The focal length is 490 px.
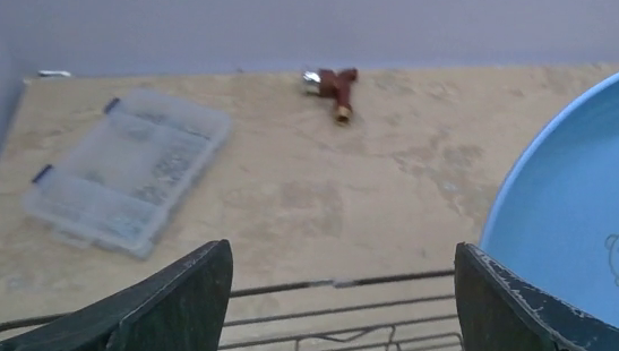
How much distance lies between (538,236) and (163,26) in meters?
0.608

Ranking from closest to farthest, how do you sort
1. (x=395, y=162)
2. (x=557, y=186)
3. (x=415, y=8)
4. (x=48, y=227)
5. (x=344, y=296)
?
(x=557, y=186), (x=344, y=296), (x=48, y=227), (x=395, y=162), (x=415, y=8)

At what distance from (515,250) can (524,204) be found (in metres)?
0.021

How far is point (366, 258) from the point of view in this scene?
53.8 centimetres

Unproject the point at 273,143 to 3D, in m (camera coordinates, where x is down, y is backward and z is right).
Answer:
(-0.042, -0.644, -0.045)

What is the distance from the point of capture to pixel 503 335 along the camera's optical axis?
9.3 cm

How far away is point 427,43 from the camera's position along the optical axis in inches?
29.19

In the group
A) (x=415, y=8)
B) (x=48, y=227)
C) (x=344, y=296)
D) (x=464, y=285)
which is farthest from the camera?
(x=415, y=8)

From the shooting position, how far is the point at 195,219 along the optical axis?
567mm

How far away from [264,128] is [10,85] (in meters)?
0.337

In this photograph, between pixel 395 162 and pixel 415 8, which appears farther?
pixel 415 8

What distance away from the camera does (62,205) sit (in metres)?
0.527

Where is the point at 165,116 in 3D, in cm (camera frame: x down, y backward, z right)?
(-7.2, -61.4, -17.2)

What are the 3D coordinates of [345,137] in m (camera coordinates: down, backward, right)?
(-0.051, -0.656, 0.050)

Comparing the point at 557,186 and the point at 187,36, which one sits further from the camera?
the point at 187,36

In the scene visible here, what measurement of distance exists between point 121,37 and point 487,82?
0.537m

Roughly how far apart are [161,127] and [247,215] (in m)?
0.150

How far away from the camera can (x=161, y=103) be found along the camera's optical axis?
2.050 feet

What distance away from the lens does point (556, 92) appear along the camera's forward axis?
0.734m

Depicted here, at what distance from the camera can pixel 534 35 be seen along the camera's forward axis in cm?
74.5

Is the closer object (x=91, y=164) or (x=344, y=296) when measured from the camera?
(x=344, y=296)

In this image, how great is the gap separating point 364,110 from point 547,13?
1.088 feet

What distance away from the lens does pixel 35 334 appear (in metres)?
0.086
